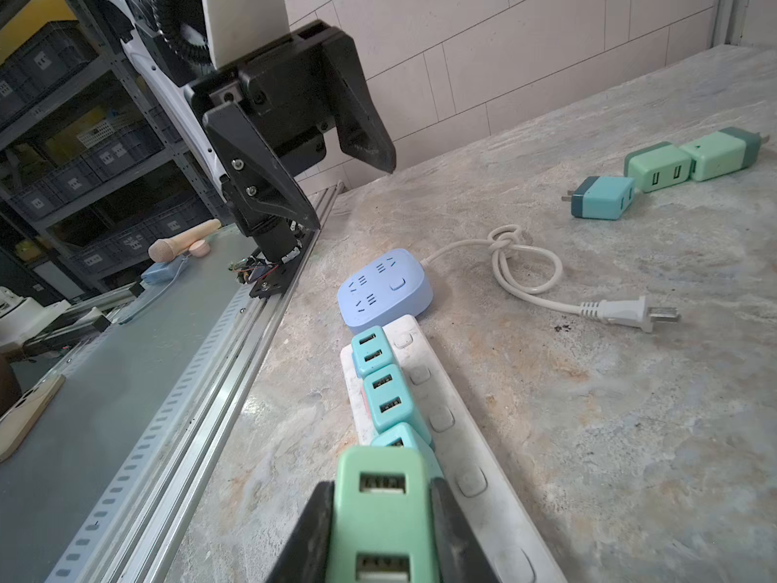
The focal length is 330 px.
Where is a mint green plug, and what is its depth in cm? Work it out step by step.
Position in the image: (725, 152)
Endpoints: (720, 130), (734, 171)
Size in the image = sqrt((734 - 720)^2 + (171 - 130)^2) = 43 px
Real size ≈ 4.3 cm
Distance from the camera = focal length * real size / size in the image = 330 * 4.3 / 43 = 33.0 cm
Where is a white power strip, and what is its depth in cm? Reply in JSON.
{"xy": [511, 541], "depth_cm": 16.4}
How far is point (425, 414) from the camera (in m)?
0.233
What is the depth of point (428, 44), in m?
0.639
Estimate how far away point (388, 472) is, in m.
0.085
